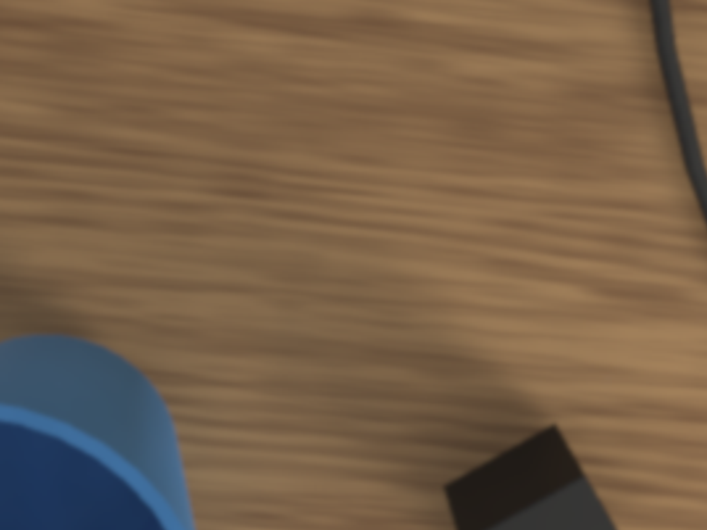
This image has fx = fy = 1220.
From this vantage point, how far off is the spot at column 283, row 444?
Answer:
312 mm.
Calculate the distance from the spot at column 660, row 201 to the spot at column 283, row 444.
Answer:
113 mm.
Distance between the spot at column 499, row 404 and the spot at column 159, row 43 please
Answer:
124 mm.
